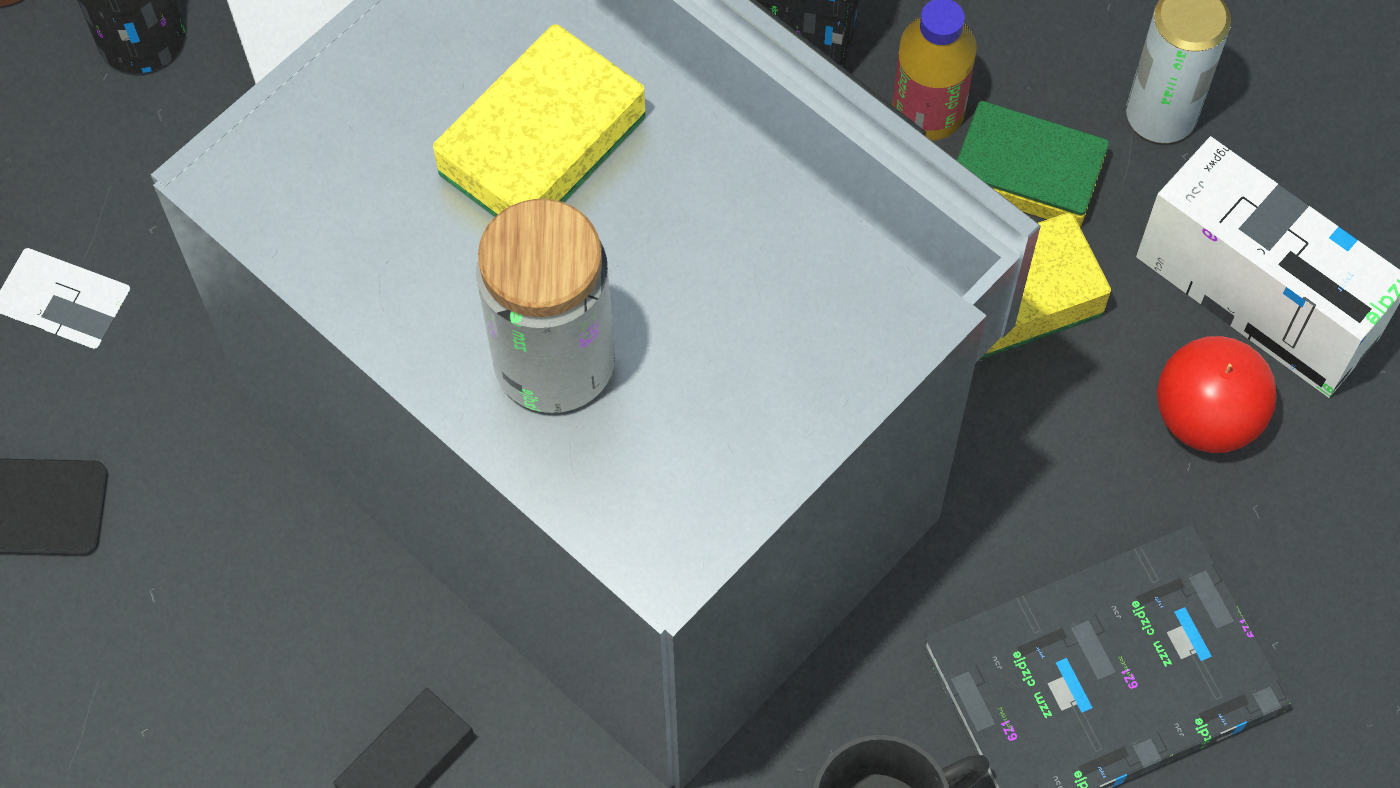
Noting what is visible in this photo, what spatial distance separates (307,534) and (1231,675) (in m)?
0.629

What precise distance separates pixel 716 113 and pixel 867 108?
92 millimetres

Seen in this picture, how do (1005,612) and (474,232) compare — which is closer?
(474,232)

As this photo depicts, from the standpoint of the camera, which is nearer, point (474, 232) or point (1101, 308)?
point (474, 232)

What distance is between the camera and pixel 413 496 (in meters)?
1.522

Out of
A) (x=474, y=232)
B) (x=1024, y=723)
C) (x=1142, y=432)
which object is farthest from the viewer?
(x=1142, y=432)

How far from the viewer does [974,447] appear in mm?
1697

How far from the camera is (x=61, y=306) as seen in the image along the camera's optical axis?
1744mm

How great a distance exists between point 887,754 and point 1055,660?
141mm

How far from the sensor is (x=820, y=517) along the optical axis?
139.6cm

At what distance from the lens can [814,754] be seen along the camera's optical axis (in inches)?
63.26

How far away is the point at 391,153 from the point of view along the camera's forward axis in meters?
1.434

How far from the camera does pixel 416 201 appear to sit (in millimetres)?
1420

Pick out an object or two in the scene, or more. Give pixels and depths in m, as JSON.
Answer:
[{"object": "bottle", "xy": [935, 69], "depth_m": 1.716}, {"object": "can", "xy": [1177, 68], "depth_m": 1.700}]

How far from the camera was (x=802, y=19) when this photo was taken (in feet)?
5.712

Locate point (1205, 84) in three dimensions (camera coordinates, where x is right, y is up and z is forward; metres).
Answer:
(0.358, 0.219, 1.729)

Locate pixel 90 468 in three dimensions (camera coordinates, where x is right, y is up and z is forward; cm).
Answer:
(-42.1, -5.1, 168.4)

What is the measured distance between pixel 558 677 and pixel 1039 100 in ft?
1.876
